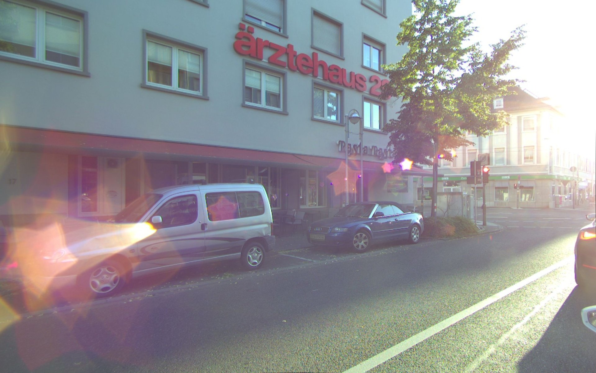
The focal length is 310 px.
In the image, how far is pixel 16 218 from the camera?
7.47m

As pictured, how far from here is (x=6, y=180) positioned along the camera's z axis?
7343mm

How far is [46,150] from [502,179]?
141 feet

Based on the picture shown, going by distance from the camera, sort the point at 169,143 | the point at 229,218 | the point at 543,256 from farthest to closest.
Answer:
the point at 169,143 → the point at 543,256 → the point at 229,218

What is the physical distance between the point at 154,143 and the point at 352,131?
938cm

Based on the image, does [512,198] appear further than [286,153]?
Yes

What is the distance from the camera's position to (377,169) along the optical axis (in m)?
13.3

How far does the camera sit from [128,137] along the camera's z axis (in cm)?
880

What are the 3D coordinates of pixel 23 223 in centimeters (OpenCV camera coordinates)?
(-678, 82, 749)

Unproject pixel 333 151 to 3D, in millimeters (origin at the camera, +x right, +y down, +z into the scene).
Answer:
(1562, -1670, 14273)

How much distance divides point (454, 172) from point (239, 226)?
39.9 metres

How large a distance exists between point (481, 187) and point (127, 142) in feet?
134

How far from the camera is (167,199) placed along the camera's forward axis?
17.5 feet

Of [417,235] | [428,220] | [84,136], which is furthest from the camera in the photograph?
[428,220]

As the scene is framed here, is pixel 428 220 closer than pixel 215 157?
No

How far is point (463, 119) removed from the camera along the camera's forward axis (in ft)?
36.5

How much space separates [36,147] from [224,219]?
416 cm

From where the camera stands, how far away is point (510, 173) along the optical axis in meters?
36.6

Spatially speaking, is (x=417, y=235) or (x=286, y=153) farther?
(x=286, y=153)

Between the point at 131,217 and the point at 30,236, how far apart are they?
4.68 metres

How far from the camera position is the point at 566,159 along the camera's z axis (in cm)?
4250

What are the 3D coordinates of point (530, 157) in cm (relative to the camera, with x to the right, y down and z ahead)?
(2733, -353, 3626)

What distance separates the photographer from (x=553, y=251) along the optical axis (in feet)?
26.5
